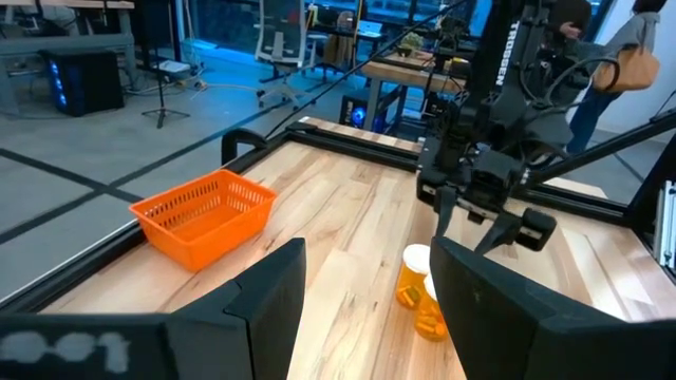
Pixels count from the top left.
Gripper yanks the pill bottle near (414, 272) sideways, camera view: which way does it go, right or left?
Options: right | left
left
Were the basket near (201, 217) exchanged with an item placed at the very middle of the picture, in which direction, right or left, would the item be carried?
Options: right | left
left
